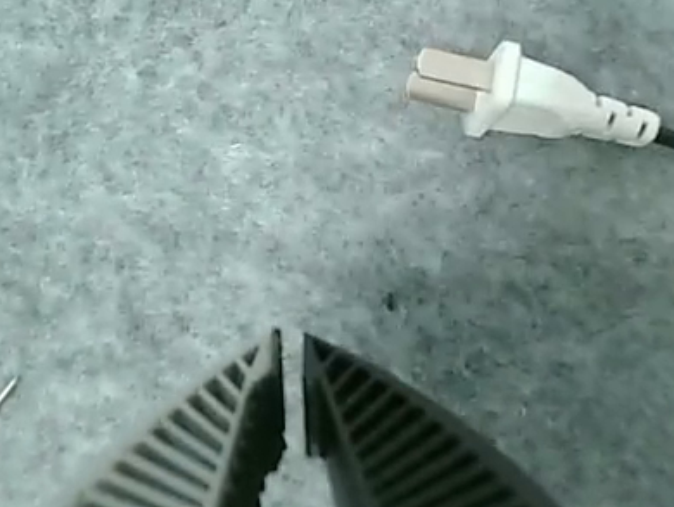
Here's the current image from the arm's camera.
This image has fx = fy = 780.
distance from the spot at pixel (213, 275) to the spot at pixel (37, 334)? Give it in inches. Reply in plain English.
distance from the spot at pixel (213, 275) to the spot at pixel (37, 334) is roughly 1.6 in

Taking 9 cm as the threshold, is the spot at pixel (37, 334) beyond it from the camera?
Yes

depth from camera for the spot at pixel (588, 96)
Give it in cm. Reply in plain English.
Relative to the camera, the spot at pixel (588, 96) sits at a depth of 15.8 cm.

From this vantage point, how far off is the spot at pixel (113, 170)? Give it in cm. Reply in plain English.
In this image, the depth of the spot at pixel (113, 170) is roughly 18.0 cm.

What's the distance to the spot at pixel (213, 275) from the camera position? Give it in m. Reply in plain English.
The spot at pixel (213, 275) lies at roughly 0.173 m from the camera.

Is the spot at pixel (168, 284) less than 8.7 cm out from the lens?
No

